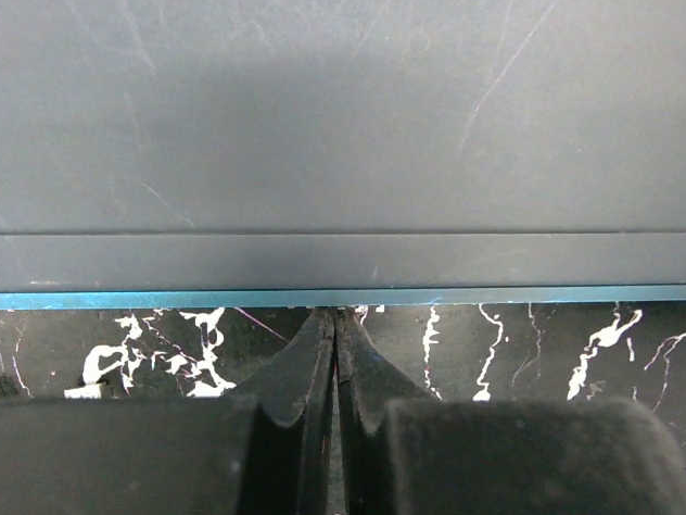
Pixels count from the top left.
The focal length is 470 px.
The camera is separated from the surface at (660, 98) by 11.6 cm.
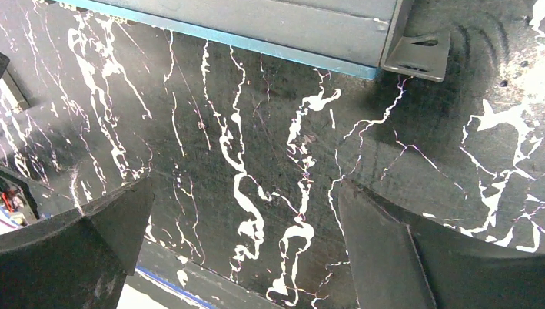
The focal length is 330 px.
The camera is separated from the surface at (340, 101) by 17.4 cm.
